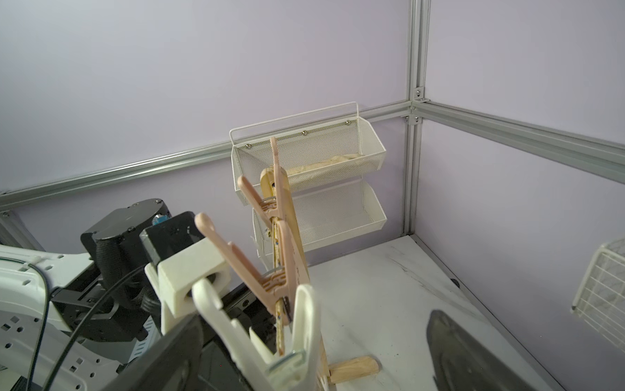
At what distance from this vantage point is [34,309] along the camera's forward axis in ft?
0.830

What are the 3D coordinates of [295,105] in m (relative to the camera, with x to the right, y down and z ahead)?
(-0.041, -0.208, 0.574)

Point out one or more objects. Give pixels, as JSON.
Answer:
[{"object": "white clothespin", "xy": [298, 349]}, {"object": "string", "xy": [278, 324]}]

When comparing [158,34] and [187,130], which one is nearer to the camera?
[158,34]

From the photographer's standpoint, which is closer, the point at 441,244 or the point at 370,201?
the point at 370,201

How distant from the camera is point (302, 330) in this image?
93mm

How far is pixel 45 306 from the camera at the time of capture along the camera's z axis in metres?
0.241

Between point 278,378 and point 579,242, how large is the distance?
0.488 meters

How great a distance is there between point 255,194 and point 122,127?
514 mm

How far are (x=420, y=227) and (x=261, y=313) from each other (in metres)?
0.694

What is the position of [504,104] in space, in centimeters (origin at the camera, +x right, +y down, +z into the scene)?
(33.9, -15.0, 41.4)

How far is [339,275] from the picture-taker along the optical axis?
704 millimetres

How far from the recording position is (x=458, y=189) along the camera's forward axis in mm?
569

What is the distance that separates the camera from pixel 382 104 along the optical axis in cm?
62.3

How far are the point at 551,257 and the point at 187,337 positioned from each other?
54.7 cm

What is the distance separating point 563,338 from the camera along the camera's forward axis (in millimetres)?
414

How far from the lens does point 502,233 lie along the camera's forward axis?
480 millimetres
